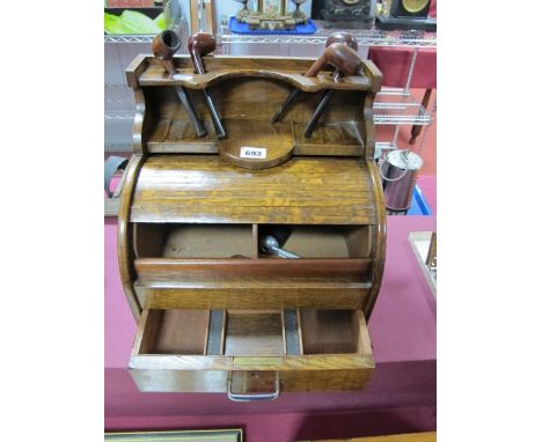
[request] How far is the wooden shelf at pixel 249,70 from where the picture was taken? Tell me briefly.
[reply] It's about 71.9 cm away.
[request] Whats the length of the smoking pipe at pixel 166,57
Tell me briefly.
[reply] 13.7 cm or so.
[request] The open drawer at pixel 250,352: how long? Tell me briefly.
[reply] Approximately 29.8 cm.
